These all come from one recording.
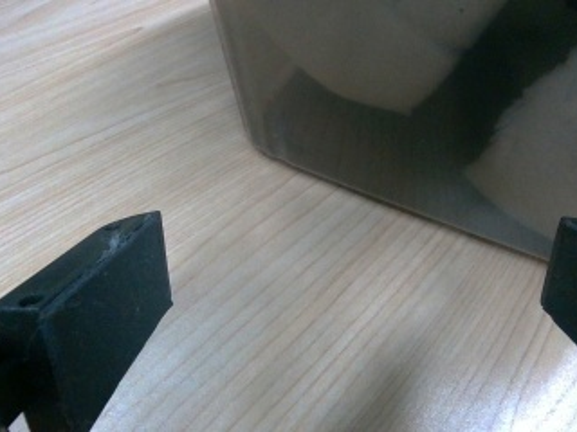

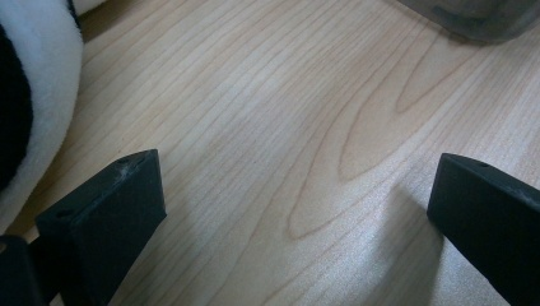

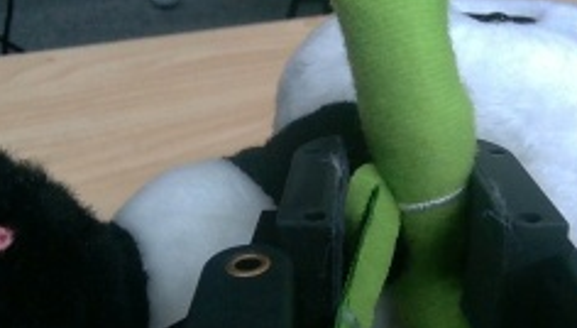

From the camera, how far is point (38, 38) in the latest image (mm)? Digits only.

1436

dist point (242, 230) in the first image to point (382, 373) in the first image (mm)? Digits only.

78

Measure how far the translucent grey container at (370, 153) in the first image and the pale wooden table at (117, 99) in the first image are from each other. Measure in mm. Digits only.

142

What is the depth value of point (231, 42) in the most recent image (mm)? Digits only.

442

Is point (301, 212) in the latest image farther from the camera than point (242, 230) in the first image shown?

nope

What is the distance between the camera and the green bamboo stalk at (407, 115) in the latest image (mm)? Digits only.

82

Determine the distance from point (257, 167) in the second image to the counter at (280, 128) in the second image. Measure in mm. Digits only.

19

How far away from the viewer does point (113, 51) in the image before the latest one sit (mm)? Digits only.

127

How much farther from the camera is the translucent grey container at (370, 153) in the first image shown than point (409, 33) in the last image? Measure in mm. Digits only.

73

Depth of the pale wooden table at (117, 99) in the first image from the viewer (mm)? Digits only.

214

